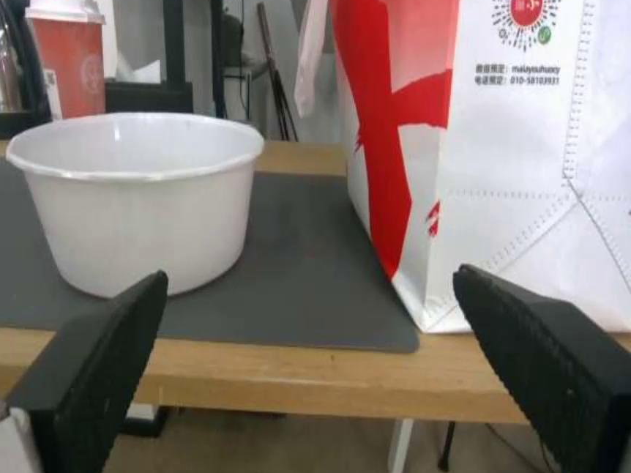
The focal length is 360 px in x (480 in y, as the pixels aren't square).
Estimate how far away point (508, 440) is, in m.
1.329
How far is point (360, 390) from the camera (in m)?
0.253
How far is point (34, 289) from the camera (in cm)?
31.6
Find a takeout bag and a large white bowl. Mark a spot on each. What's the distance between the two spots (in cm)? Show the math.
Takeout bag: at (499, 138), depth ≈ 25.8 cm
Large white bowl: at (137, 197), depth ≈ 26.7 cm
Difference across the image ≈ 27.0 cm
Depth difference = 26.7 - 25.8 = 0.9 cm
Straight-line distance = sqrt(difference across the image^2 + depth difference^2) = sqrt(27.0^2 + 0.9^2) = 27.0 cm
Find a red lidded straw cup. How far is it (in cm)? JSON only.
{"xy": [70, 59], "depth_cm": 44.6}
